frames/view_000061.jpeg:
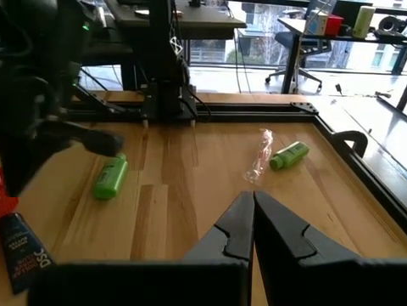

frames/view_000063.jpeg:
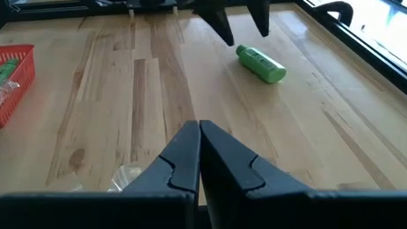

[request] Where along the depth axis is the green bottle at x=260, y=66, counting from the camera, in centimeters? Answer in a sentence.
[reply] In this image, the depth of the green bottle at x=260, y=66 is roughly 45.7 cm.
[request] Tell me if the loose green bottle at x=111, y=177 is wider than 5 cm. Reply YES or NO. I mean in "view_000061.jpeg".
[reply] NO
